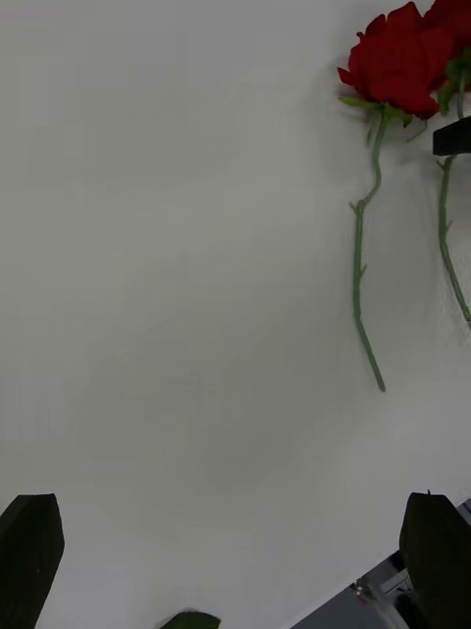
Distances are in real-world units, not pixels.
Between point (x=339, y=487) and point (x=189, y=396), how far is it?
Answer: 17.3 centimeters
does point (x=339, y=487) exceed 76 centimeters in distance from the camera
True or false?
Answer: false
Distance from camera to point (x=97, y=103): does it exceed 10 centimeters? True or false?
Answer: true
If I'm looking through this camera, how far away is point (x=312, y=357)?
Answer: 34.5 centimeters
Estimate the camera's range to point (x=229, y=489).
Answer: 33.2 centimeters
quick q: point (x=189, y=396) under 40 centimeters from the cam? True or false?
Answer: true
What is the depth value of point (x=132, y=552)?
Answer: 31.2 centimeters
